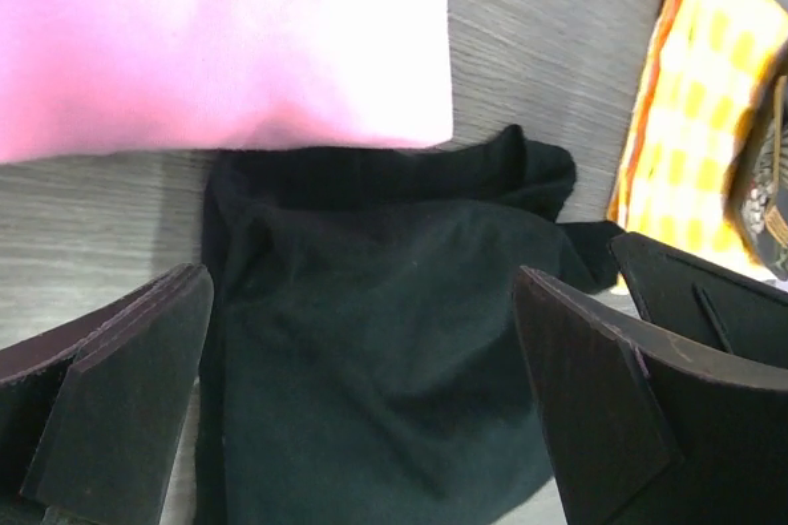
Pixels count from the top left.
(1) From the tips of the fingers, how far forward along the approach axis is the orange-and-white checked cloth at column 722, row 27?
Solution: The orange-and-white checked cloth at column 722, row 27 is 25.9 centimeters ahead.
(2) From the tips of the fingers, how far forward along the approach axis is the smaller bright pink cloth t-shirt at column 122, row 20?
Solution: The smaller bright pink cloth t-shirt at column 122, row 20 is 5.8 centimeters ahead.
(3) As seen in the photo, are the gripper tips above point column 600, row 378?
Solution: Yep.
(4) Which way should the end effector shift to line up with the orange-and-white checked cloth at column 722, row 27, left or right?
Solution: For the orange-and-white checked cloth at column 722, row 27, it's right.
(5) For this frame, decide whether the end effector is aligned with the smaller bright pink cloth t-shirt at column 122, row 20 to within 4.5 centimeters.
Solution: nope
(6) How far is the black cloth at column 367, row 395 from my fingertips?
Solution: The gap is 7.7 centimeters.
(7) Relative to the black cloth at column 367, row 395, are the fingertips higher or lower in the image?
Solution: The fingertips are higher in the image.
